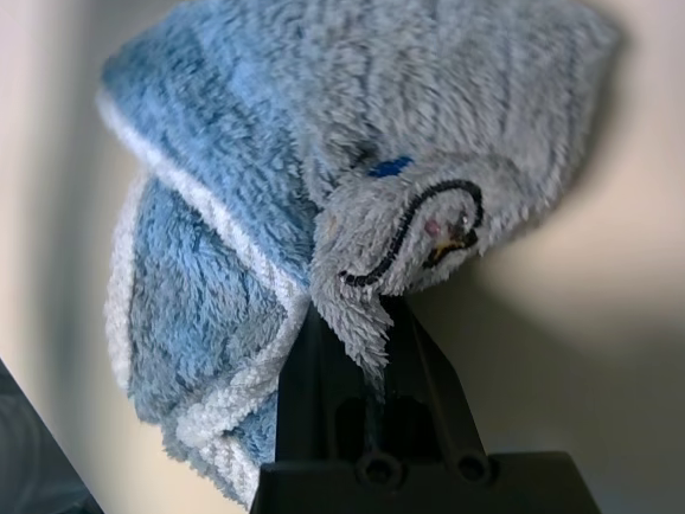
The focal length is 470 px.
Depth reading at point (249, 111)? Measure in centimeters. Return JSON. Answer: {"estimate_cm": 12}
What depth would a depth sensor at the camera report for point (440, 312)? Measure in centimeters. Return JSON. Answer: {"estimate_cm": 15}
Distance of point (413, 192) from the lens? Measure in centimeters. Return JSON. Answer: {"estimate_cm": 10}
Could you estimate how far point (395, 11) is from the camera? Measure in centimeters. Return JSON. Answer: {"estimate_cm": 11}
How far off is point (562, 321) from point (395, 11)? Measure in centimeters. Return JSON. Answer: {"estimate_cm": 9}
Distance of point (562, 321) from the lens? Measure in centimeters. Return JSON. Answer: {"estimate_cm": 13}
